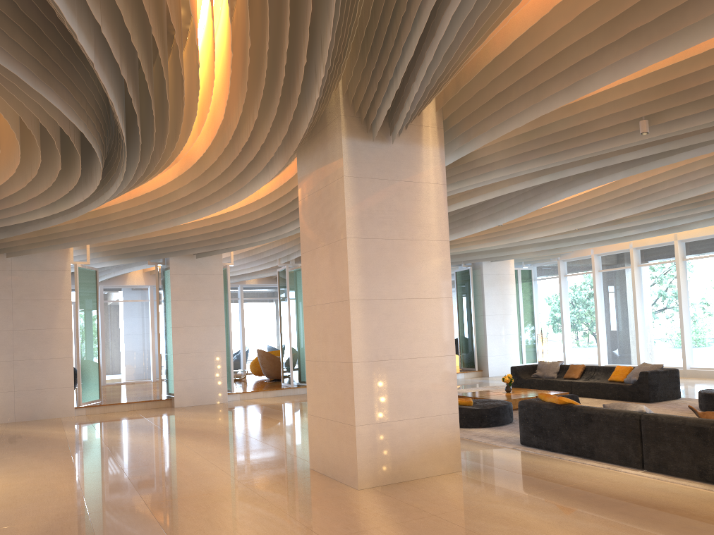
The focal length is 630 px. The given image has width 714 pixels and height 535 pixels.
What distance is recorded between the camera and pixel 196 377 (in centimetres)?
1486

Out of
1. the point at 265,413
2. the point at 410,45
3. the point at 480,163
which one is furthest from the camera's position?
the point at 265,413

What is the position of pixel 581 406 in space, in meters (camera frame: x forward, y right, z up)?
(6.93, 2.54, -1.57)

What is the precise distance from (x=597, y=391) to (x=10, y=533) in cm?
1018

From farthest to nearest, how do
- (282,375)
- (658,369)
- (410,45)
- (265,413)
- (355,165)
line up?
(282,375)
(265,413)
(658,369)
(355,165)
(410,45)

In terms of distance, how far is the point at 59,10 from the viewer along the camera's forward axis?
3.99 meters

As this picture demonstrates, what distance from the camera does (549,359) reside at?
65.8 ft

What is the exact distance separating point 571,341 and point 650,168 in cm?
1193

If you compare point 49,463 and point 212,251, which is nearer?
point 49,463

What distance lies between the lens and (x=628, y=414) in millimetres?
6287

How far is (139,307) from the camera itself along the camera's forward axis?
2181 centimetres

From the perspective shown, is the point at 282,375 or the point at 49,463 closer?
the point at 49,463

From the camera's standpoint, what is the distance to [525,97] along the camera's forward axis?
5.96m

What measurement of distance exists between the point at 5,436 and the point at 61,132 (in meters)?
5.86

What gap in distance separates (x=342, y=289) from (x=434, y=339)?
44.9 inches

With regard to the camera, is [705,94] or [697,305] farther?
[697,305]

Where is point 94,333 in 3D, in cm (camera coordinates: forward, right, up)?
(1494, -619, -156)

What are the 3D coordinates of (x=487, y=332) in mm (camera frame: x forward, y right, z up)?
(18816, 3956, -1972)

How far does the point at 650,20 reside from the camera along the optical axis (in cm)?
450

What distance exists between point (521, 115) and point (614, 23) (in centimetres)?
148

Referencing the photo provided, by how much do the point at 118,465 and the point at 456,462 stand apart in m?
4.35

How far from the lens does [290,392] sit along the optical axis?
1616cm

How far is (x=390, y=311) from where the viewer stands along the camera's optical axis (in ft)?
21.1
